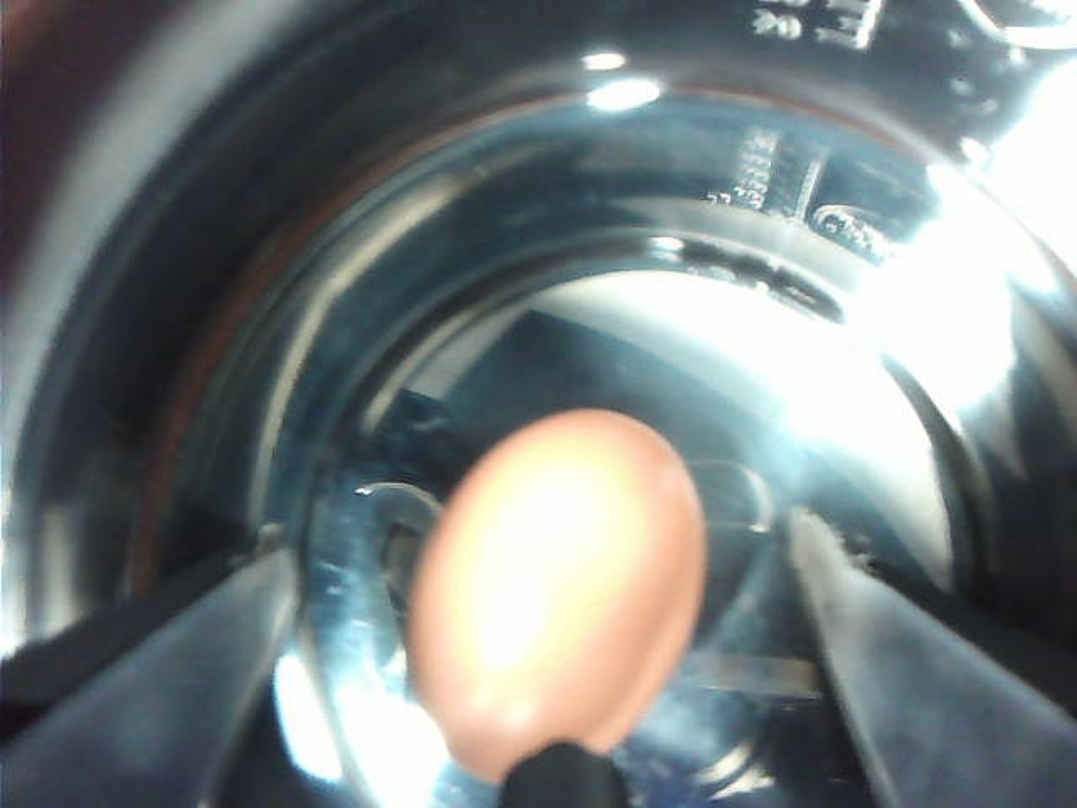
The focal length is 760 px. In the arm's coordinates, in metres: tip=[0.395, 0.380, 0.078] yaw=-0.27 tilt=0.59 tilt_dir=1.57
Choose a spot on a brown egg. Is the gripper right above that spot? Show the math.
Brown egg: at (559, 588)
Spot straight below the gripper: (551, 548)
Gap right in the image ≈ 0.007 m
Gap up in the image ≈ -0.005 m
Image right, in the arm's axes = (cos(yaw), sin(yaw)) = (cos(-0.27), sin(-0.27)) = (0.964, -0.267)
Image up, in the arm's axes = (-sin(yaw), cos(yaw)) = (0.267, 0.964)
Move = gap right × image right + gap up × image up = 0.007 × (0.964, -0.267) + (-0.005) × (0.267, 0.964) = (0.005, -0.007) m
Goal = tip + move = (0.395, 0.380) + (0.005, -0.007) = (0.400, 0.373) m
Length of the move = √(0.005² + (-0.007)²) = 0.009 m
Lined up (within 0.02 m)? 0.009 < 0.02, so yes
